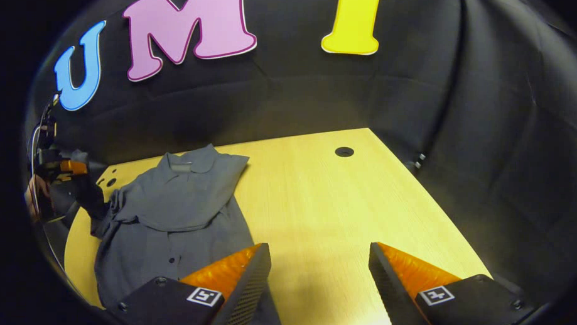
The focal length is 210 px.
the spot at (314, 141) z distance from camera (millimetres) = 642
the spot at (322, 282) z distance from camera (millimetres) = 259
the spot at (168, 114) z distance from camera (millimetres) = 522
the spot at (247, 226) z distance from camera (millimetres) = 367
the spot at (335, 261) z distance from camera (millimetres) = 290
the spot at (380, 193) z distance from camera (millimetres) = 406
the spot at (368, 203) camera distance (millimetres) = 387
